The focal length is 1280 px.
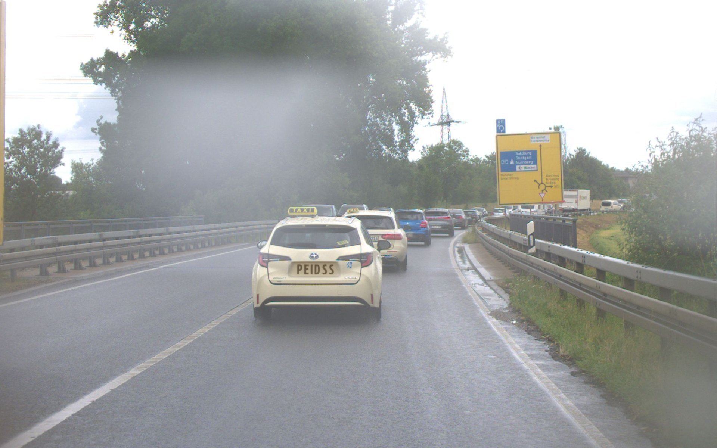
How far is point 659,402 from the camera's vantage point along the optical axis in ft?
32.1

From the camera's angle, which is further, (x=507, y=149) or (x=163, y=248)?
(x=507, y=149)

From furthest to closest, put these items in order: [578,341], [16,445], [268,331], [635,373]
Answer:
[268,331] > [578,341] > [635,373] > [16,445]

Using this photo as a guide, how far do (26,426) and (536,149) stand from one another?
2853 inches

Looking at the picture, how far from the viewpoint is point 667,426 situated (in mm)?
8921

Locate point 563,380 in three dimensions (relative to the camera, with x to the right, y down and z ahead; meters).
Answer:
(1.90, 1.47, 11.69)

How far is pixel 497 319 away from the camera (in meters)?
18.4

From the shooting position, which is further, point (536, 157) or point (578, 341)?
point (536, 157)

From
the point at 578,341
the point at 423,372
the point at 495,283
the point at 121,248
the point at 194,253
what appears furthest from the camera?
the point at 194,253

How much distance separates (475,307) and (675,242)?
3.49 m

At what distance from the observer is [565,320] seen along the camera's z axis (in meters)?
17.1

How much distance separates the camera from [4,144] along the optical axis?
11.2 metres

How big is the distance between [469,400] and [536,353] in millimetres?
3833

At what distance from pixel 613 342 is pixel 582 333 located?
4.29 ft

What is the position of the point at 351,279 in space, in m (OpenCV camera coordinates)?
(-0.06, 0.77, 16.55)

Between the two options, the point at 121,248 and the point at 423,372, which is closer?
the point at 423,372

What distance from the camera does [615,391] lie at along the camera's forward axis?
11010 mm

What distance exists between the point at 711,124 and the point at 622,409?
36.7 feet

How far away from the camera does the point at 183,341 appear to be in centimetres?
1508

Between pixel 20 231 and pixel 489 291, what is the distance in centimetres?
1353

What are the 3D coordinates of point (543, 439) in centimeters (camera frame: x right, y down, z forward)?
(128, 149, 871)

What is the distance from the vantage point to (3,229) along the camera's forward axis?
11107 millimetres

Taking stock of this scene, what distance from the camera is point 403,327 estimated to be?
16953 millimetres
